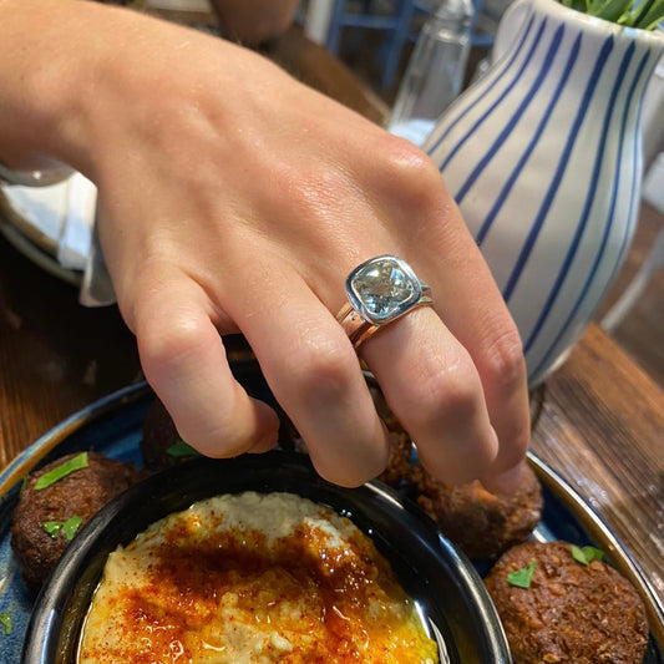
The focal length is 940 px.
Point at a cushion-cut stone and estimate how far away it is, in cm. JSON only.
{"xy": [384, 288], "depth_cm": 22.6}
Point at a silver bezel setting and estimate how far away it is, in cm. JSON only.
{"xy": [396, 308], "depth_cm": 22.7}
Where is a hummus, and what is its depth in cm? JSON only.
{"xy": [253, 592], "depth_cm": 23.9}
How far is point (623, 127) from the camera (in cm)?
28.5
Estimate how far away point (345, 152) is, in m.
0.250
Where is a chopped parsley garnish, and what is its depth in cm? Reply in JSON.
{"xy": [61, 471], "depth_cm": 25.5}
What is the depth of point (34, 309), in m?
0.331
